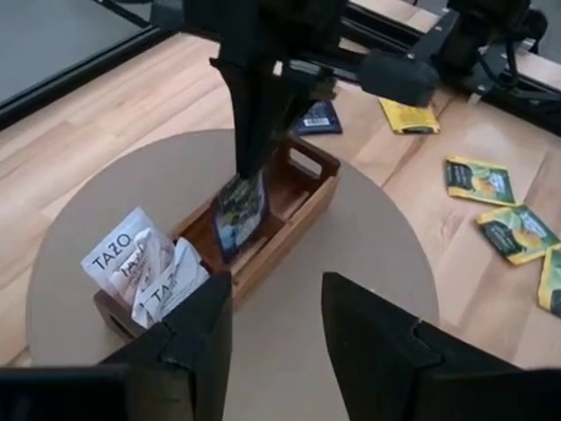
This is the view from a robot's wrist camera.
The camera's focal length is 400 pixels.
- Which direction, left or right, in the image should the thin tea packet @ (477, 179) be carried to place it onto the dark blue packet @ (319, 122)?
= left
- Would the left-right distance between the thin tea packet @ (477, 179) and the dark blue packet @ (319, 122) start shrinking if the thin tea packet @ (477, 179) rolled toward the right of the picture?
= no
